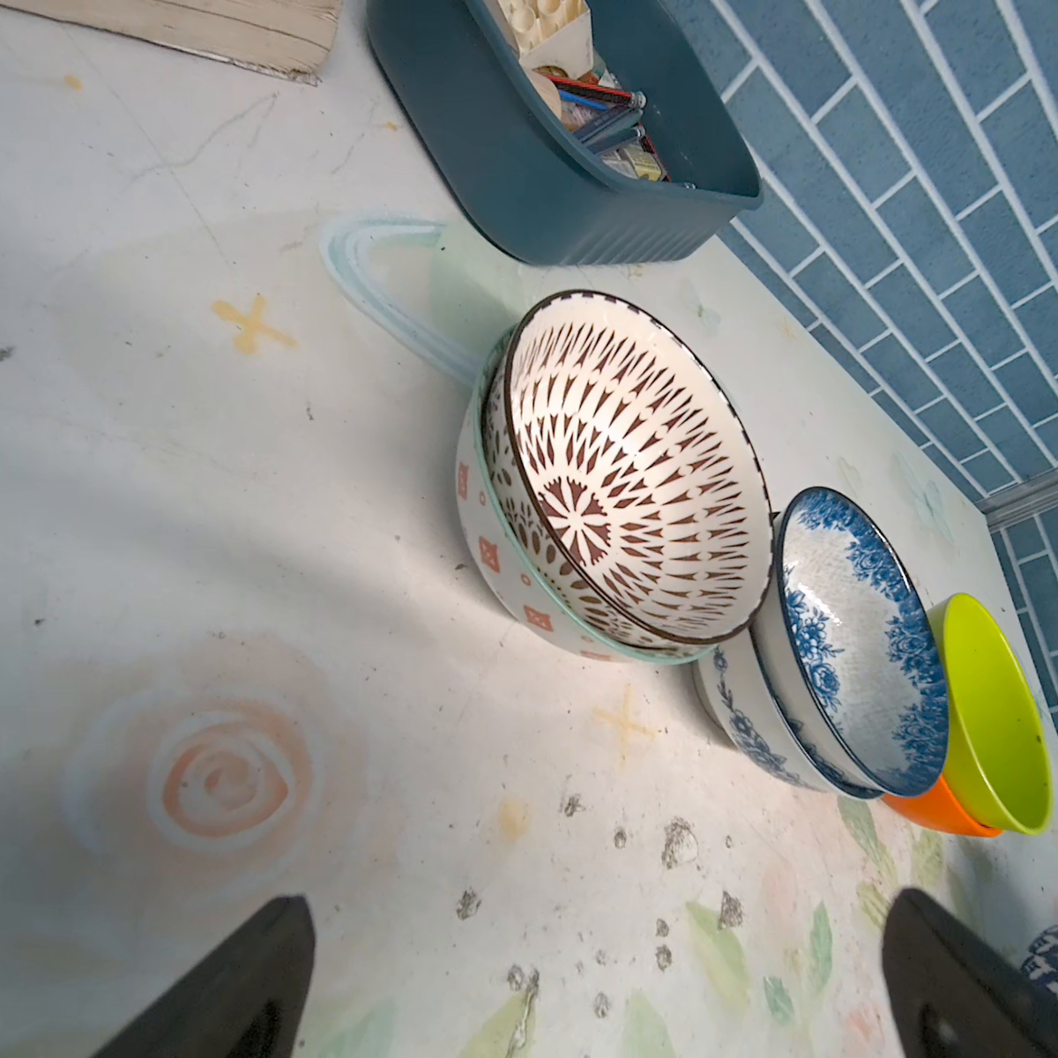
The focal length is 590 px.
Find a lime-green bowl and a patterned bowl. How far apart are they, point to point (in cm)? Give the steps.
Lime-green bowl: at (998, 743), depth ≈ 32.8 cm
Patterned bowl: at (628, 482), depth ≈ 24.6 cm
Offset across the image ≈ 24.5 cm
Depth offset = 32.8 - 24.6 = 8.2 cm
Distance = √(offset across the image² + depth offset²) = √(24.5² + 8.2²) = 25.8 cm
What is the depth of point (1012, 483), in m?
0.811
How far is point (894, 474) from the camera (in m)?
0.613
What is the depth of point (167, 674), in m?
0.145
